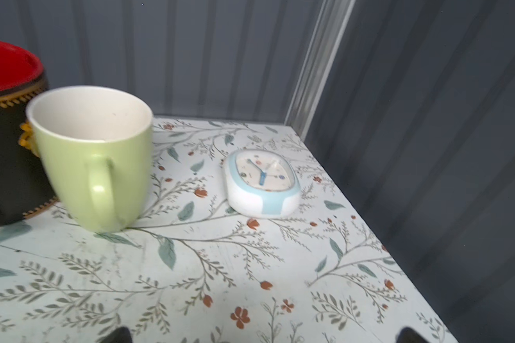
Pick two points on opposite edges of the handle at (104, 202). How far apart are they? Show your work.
True size ≈ 5.2 cm
Opposite edges: (96, 155), (110, 231)
Size in pixels = sqrt((110 - 96)^2 + (231 - 155)^2) = 77 px
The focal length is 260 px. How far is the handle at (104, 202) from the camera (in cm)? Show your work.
Distance from the camera = focal length * true size / size in pixels = 260 * 5.2 / 77 = 17.6 cm
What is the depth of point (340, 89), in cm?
46.2
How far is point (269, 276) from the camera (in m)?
0.262
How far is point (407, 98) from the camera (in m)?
0.348
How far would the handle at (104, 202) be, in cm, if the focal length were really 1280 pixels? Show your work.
Distance from the camera = focal length * true size / size in pixels = 1280 * 5.2 / 77 = 86.4 cm
